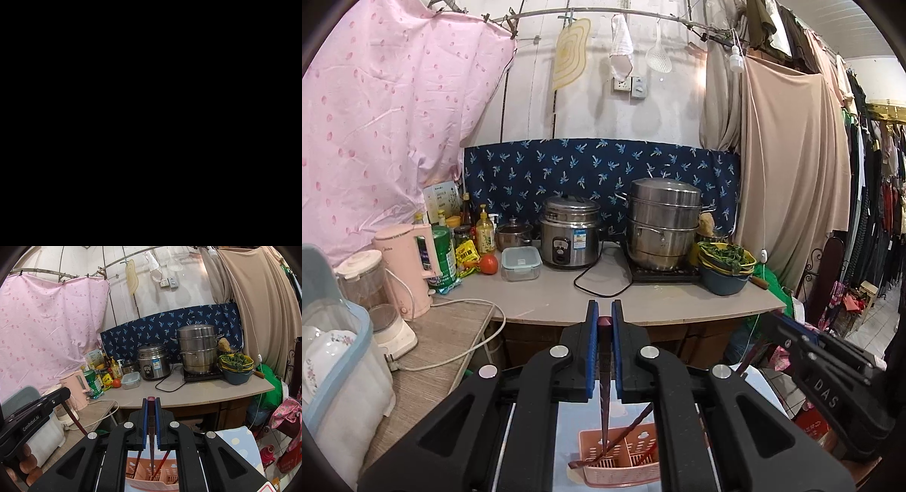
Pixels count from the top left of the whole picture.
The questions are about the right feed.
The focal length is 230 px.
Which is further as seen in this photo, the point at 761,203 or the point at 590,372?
the point at 761,203

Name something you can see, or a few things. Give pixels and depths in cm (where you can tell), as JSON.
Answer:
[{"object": "clear food box", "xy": [520, 262]}, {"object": "pink slotted utensil holder", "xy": [623, 470]}, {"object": "tomato", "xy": [489, 262], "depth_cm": 80.5}, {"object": "pink sheet", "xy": [385, 113]}, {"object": "dark red chopstick", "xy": [604, 383]}, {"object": "counter", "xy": [679, 298], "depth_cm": 76.4}]

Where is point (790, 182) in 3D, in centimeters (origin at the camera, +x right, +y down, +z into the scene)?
(101.4, -34.0, 92.7)

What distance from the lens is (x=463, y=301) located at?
1.941 ft

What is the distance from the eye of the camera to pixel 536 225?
1127 millimetres

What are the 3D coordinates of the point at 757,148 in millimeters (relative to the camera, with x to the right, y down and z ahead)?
(767, -485, 915)

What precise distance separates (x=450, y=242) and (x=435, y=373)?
45.4 cm

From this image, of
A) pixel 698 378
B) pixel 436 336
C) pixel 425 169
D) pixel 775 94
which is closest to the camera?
pixel 698 378

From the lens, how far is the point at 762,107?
83.0cm

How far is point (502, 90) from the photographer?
0.956 metres

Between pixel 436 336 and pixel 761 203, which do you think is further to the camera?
pixel 761 203

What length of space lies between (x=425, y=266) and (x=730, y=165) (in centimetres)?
139.2

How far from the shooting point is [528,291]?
74.4cm

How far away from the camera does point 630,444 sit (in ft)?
0.834

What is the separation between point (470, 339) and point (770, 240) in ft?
4.733

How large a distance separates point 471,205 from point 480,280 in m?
0.466

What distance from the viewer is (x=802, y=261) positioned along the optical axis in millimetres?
1002

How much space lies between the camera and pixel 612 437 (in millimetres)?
239
